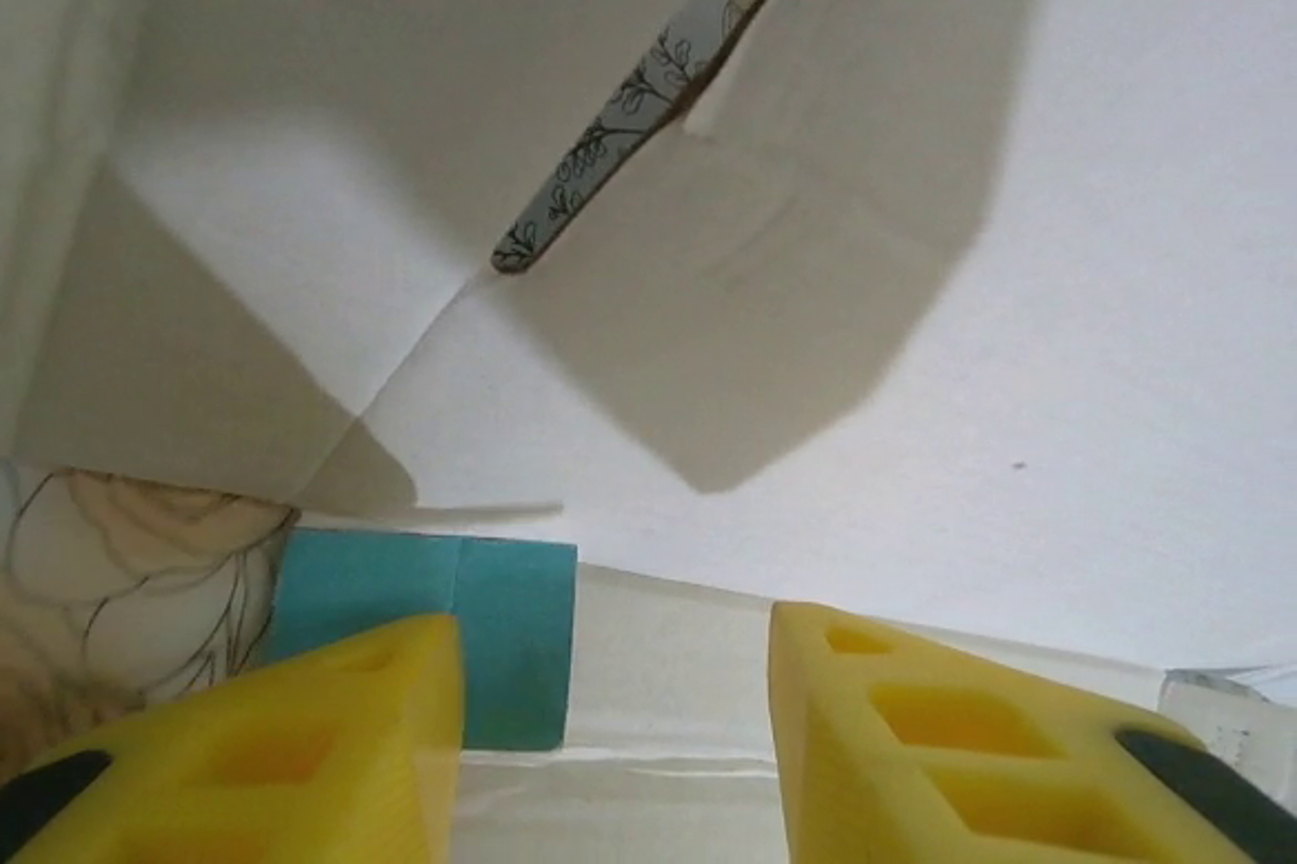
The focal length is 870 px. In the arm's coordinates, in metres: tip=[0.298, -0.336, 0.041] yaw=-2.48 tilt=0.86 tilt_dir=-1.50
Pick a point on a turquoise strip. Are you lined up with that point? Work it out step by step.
Turquoise strip: at (480, 616)
Going straight down, the gripper lands at: (574, 642)
Offset right in the image ≈ -0.011 m
Offset up in the image ≈ 0.004 m
Image right, in the arm's axes = (cos(yaw), sin(yaw)) = (cos(-2.48), sin(-2.48)) = (-0.789, -0.614)
Image up, in the arm's axes = (-sin(yaw), cos(yaw)) = (0.614, -0.789)
Move = offset right × image right + offset up × image up = -0.011 × (-0.789, -0.614) + 0.004 × (0.614, -0.789) = (0.011, 0.004) m
New position = tip + move = (0.298, -0.336) + (0.011, 0.004) = (0.309, -0.332) m
Distance to move = √(0.011² + 0.004²) = 0.012 m
Lined up (within 0.02 m)? 0.012 < 0.02, so yes
